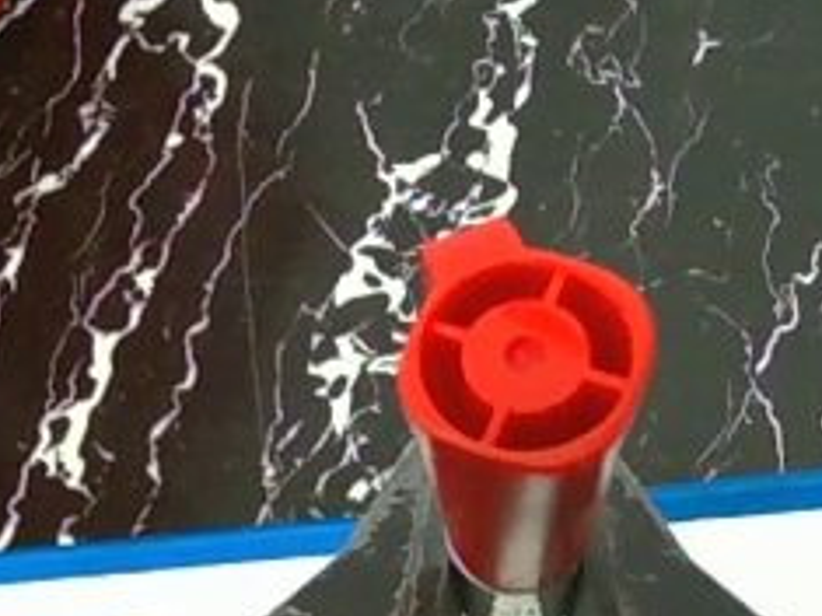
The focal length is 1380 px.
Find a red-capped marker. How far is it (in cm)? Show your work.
Location: (526, 372)
Opposite edges: (399, 390), (611, 461)
Apparent size = sqrt((611 - 399)^2 + (461 - 390)^2) = 224 px
Physical size ≈ 1.3 cm
Distance from the camera = focal length * physical size / apparent size = 1380 * 1.3 / 224 = 8.0 cm
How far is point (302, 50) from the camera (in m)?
0.560
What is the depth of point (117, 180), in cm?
54.7
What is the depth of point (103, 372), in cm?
49.2
